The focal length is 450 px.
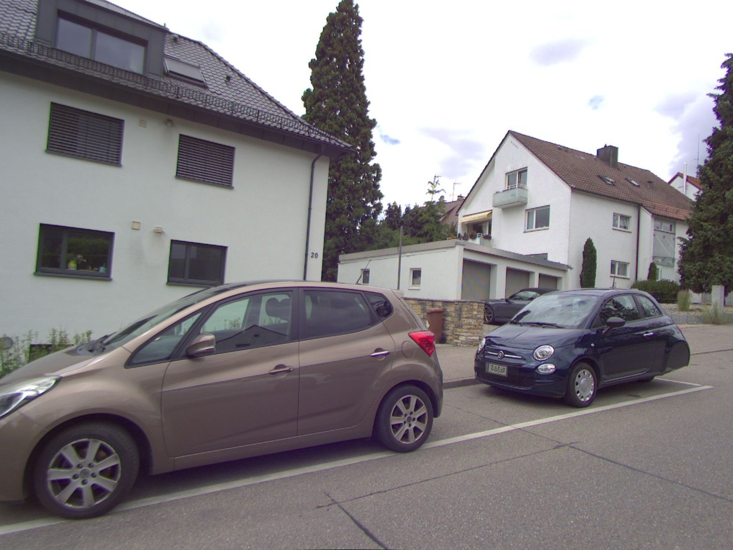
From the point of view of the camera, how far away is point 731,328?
49.5ft

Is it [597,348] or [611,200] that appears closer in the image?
[597,348]

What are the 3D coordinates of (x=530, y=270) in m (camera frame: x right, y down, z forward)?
(7.32, -0.21, 20.40)

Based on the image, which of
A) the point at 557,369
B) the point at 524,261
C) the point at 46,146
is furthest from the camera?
the point at 524,261

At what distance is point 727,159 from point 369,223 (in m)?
21.9

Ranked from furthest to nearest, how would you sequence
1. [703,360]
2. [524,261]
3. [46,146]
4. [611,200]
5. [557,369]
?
[611,200] > [524,261] > [46,146] > [703,360] > [557,369]

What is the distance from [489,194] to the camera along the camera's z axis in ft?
106

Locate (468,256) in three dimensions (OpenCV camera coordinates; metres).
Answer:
(3.89, -0.66, 17.29)

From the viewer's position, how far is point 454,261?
52.8 feet

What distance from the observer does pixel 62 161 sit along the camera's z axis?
10.5m

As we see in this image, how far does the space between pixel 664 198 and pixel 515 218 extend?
10.7 m

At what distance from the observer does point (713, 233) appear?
73.4 feet

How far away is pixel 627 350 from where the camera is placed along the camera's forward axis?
6.53 metres

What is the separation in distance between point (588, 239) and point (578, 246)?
0.82m

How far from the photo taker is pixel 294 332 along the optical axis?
3.86 metres

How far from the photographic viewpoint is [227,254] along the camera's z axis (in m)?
12.8

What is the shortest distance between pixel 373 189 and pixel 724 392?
3231cm

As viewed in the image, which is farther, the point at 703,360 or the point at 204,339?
the point at 703,360

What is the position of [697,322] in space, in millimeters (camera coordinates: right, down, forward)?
(12260, 1689, 17102)

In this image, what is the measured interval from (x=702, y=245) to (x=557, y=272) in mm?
7801

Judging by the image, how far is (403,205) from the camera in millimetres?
45235

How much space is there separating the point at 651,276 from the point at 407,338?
28.7 m
